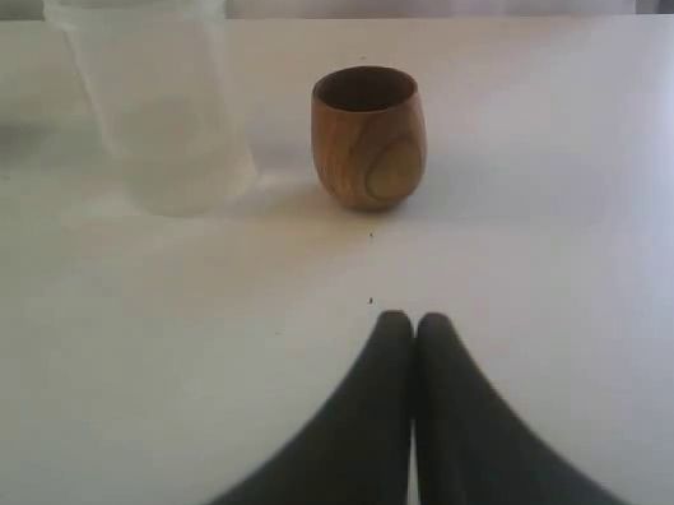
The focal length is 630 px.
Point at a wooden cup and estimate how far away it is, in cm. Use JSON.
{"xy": [367, 137], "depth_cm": 41.2}
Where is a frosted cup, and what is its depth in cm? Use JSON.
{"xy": [153, 83], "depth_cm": 39.6}
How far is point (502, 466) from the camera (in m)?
0.069
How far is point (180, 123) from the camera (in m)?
0.420
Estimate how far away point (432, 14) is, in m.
0.791
